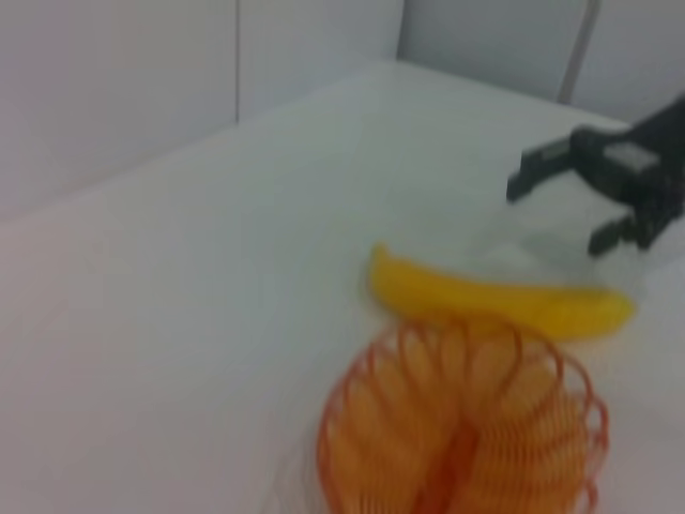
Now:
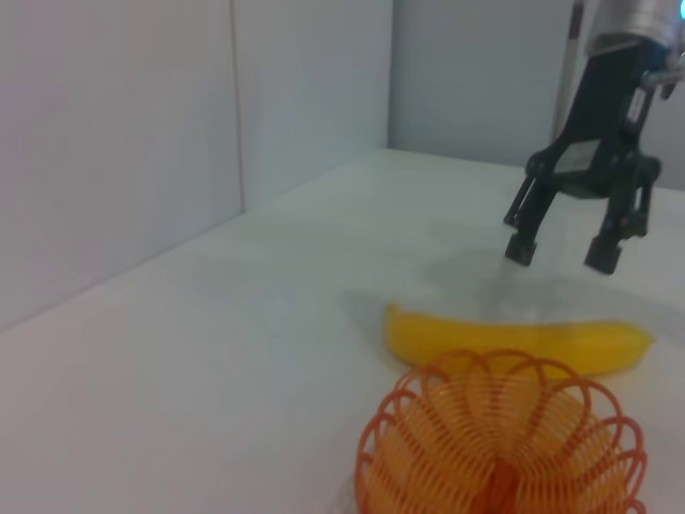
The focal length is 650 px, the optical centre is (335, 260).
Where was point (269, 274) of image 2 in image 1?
[259, 199]
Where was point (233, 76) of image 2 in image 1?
out of view
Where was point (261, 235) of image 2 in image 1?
[256, 153]
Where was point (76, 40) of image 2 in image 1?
out of view
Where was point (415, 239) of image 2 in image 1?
[413, 174]
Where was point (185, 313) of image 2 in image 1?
[170, 233]
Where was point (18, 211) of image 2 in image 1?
out of view
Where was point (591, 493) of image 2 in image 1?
[549, 466]
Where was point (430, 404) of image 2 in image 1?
[404, 361]
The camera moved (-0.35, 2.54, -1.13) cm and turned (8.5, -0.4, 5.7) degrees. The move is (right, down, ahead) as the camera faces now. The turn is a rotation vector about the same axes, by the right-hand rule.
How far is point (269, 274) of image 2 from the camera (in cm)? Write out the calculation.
In image 1: (259, 199)
Lens distortion: small
Corrected for the turn = (259, 199) rotated by (-8.5, 0.4, -5.7) degrees = (263, 303)
Disparity in y = 303 - 274 = 29 px
Pixels from centre = 303 - 260 = 43 px
Depth = (focal length * move down - pixels from centre * move ahead) / disparity = (650 * 2.54 - 43 * (-1.13)) / 29 = (1651 - (-48.59)) / 29 = 1699.59 / 29 = 58.6 cm
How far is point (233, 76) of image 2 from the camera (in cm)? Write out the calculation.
In image 1: out of view, so can't triangulate
Estimated depth: about 65.4 cm
